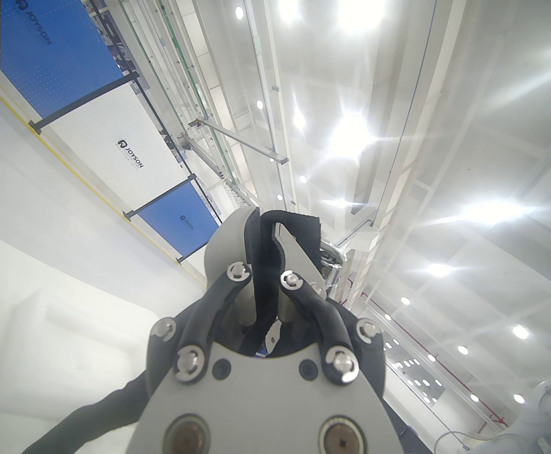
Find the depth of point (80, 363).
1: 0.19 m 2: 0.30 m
2

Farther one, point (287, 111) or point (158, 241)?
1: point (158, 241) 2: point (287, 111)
2

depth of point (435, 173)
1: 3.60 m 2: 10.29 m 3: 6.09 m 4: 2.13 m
1

